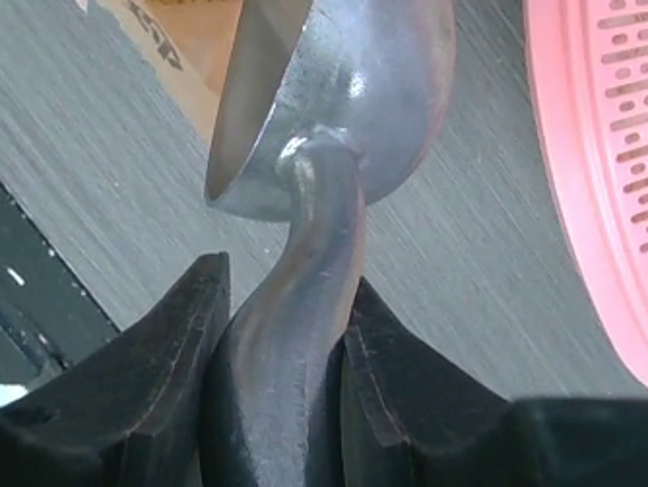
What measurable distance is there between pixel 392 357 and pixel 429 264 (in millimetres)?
336

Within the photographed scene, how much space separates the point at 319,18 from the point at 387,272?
0.300m

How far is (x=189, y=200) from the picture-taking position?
0.426m

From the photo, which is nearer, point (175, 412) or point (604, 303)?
point (175, 412)

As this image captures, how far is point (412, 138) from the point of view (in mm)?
159

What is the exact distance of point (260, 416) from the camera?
0.100 meters

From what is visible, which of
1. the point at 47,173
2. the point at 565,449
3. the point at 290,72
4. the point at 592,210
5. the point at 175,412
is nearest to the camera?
the point at 565,449

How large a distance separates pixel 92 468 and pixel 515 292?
39.7 cm

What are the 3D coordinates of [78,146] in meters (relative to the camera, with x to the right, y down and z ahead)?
(-0.138, -0.055, 0.419)

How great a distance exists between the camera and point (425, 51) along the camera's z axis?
0.153 m

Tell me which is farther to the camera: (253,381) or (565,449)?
(253,381)

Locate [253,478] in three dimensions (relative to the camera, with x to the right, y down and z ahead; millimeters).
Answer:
(-9, 28, 94)

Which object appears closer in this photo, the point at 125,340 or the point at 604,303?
the point at 125,340

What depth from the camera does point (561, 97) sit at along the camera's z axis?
0.976 feet

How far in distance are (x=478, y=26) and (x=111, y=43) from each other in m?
0.192

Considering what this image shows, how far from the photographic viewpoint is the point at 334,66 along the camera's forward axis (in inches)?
5.65

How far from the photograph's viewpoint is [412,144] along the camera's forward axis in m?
0.160

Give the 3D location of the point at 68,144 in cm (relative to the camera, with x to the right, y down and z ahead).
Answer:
(-14.4, -5.6, 41.9)

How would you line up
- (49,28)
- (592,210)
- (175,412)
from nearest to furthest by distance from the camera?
1. (175,412)
2. (592,210)
3. (49,28)

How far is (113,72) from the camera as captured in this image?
401mm

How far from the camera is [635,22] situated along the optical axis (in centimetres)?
28.1

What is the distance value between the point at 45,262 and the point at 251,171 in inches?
13.12

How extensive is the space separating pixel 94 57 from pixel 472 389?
0.362m
